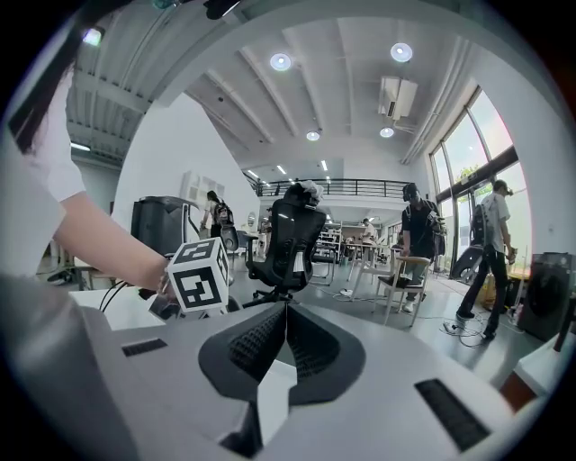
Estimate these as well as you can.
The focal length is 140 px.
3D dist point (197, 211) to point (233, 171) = 244 centimetres
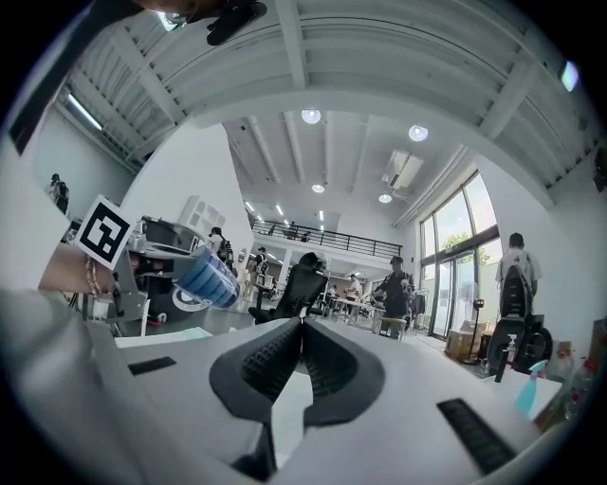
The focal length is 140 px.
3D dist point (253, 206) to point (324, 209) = 386 centimetres
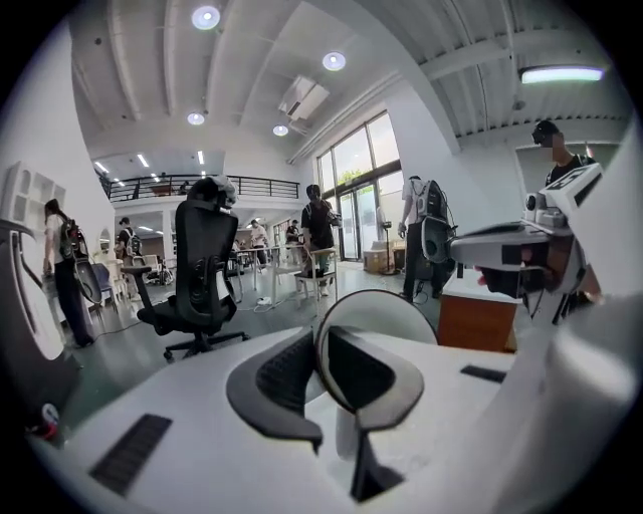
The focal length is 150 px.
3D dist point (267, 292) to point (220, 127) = 651 centimetres
